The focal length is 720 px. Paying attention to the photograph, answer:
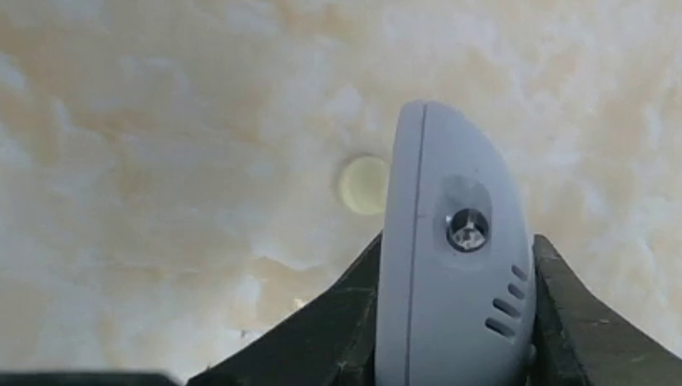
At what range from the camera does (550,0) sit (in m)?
0.34

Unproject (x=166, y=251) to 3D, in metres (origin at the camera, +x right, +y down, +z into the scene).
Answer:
(-0.062, 0.021, 0.278)

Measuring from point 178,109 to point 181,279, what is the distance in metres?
0.06

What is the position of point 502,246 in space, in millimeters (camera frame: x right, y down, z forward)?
(22, 7, 97)

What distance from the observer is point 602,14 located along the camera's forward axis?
13.72 inches

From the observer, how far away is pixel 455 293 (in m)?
0.10

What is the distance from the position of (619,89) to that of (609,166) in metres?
0.04

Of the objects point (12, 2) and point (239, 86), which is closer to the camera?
point (12, 2)

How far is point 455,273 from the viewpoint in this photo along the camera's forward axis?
0.10 metres

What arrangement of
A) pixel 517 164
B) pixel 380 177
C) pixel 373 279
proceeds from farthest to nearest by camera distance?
1. pixel 517 164
2. pixel 380 177
3. pixel 373 279

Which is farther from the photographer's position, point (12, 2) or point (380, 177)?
point (380, 177)

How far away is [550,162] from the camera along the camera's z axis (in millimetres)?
343

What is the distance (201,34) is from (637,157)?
231mm

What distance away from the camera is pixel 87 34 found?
10.25 inches

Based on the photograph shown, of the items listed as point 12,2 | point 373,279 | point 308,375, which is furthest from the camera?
point 12,2

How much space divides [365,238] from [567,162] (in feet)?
0.38

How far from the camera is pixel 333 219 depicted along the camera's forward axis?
30.2cm

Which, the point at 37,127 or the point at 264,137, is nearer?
the point at 37,127

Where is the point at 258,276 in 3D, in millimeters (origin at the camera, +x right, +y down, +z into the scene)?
(-31, 32, 292)

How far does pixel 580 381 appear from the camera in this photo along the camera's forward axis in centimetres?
7.4

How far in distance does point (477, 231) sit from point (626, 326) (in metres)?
0.02

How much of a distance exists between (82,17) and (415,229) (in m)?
0.20

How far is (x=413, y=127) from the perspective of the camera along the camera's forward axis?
0.333ft
